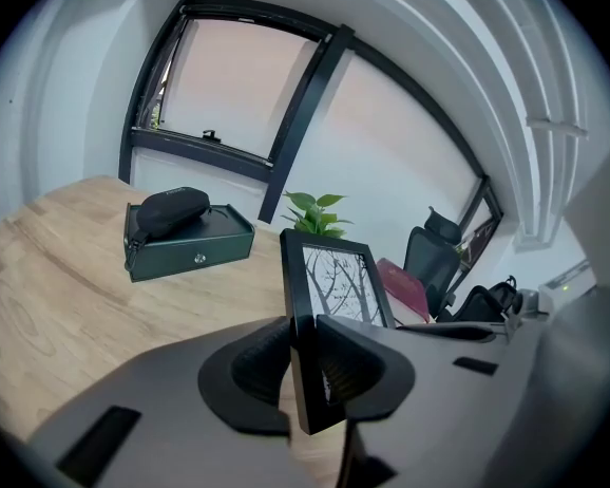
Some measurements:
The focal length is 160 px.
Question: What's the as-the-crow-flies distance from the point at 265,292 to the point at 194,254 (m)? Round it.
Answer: 0.15

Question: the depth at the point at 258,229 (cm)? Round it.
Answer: 51

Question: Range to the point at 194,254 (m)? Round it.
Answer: 0.25

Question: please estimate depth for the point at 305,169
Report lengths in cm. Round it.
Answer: 81

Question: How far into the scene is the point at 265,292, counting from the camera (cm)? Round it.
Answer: 30

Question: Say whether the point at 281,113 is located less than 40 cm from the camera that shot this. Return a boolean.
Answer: False

